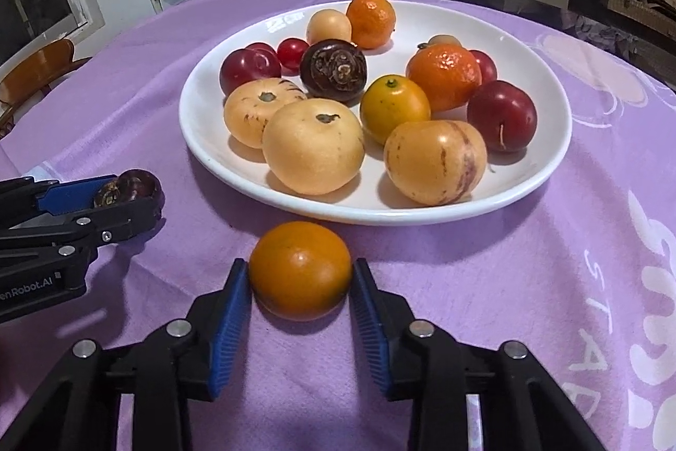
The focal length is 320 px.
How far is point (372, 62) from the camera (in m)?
0.241
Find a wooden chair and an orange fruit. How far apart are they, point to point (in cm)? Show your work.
Wooden chair: pixel (32, 80), depth ~ 71.2 cm
Orange fruit: pixel (299, 269), depth ~ 10.6 cm
Difference in the image plane ~ 92.7 cm
Depth difference = 71.2 - 10.6 = 60.6 cm
Distance = sqrt(difference in the image plane**2 + depth difference**2) = sqrt(92.7**2 + 60.6**2) = 110.8 cm
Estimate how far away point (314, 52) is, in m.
0.183
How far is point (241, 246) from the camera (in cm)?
15.2
